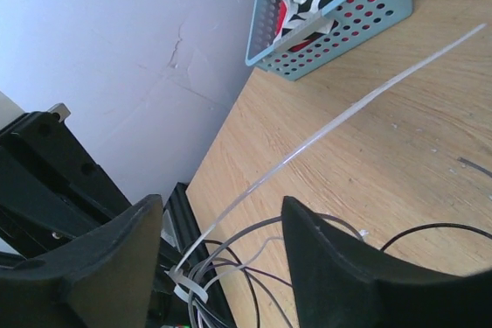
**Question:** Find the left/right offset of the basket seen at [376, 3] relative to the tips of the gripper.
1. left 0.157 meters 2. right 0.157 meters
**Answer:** 2. right 0.157 meters

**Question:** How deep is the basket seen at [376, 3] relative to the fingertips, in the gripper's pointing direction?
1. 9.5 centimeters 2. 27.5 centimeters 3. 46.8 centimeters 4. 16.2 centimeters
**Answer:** 2. 27.5 centimeters

